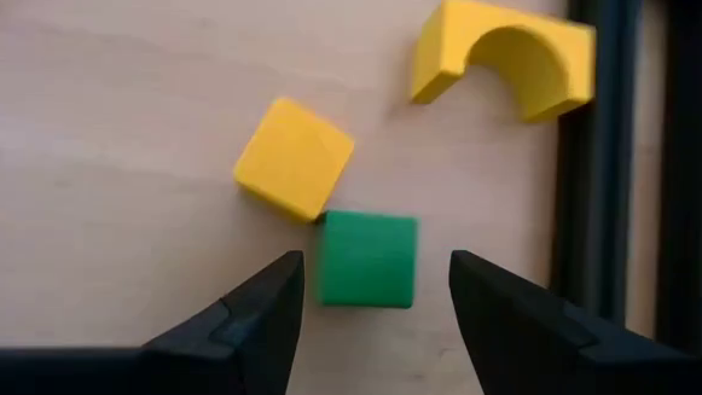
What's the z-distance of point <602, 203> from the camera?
Depth: 16.4 centimetres.

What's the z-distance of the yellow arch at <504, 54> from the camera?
Depth: 16.7 centimetres.

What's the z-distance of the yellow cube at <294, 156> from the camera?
Depth: 12.8 centimetres.

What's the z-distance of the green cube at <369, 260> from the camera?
Depth: 13.0 centimetres.

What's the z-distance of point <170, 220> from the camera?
Depth: 14.6 centimetres.

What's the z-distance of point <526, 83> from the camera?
Depth: 17.2 centimetres.

